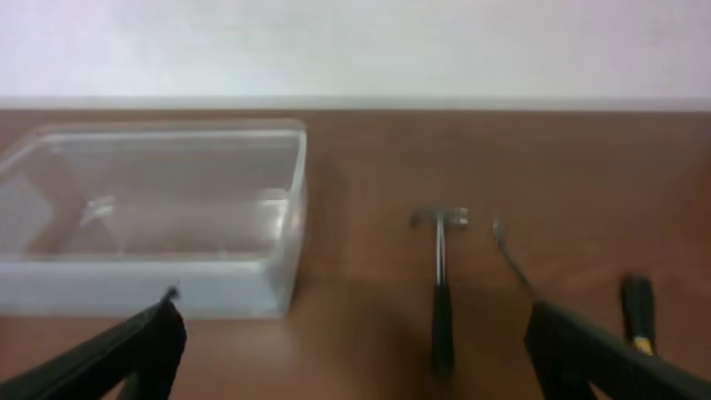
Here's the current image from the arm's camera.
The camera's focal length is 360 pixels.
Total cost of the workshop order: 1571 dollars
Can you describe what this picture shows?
A blurry view of a brown surface holding a clear plastic bin, a hammer and a few other slim items, with dark gripper fingers at the bottom edge.
How much left-right adjustment before the fingers are lined up with the hammer @ (443, 282)? Round it. Write numbers in words.
right: nine centimetres
What is the depth value of the hammer @ (443, 282)? Round it. Write numbers in words.
thirty-six centimetres
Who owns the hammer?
Can't tell from the photo.
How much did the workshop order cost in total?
1571 dollars
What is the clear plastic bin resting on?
It is resting on a brown surface.
